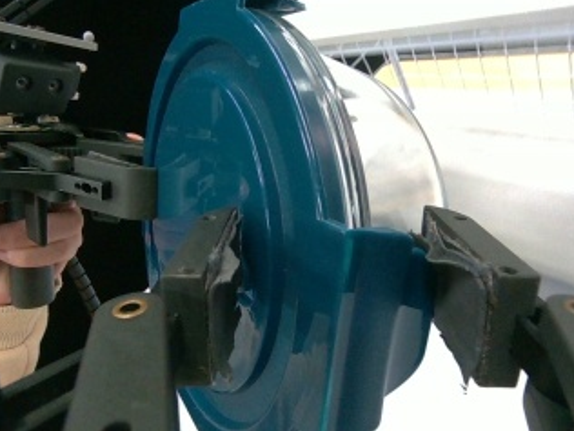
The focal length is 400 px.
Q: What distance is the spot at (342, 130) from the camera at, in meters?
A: It's about 0.087 meters away.
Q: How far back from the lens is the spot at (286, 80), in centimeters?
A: The camera is 8.5 centimeters from the spot at (286, 80).
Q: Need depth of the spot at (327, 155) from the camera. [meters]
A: Close to 0.082 meters.
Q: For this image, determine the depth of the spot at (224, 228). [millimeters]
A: I'd estimate 83 millimeters.
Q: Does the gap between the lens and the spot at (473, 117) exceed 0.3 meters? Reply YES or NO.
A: YES
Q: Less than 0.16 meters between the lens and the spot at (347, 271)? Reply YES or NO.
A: YES
